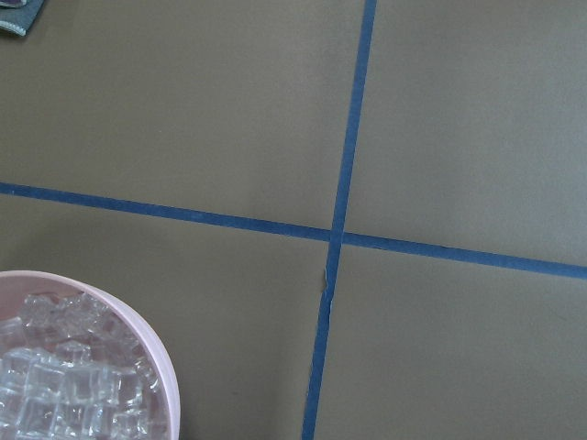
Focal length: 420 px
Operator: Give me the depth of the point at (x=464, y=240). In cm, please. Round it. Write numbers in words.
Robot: thirty-five centimetres
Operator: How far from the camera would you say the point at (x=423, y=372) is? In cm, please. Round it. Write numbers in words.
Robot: thirty-four centimetres
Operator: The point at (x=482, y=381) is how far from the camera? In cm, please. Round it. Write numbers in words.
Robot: thirty-four centimetres
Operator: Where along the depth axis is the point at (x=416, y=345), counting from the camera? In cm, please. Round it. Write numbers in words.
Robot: thirty-four centimetres
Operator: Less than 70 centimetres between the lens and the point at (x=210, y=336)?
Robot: yep
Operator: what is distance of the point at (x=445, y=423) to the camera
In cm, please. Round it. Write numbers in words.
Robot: thirty-four centimetres
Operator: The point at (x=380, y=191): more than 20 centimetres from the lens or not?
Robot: yep
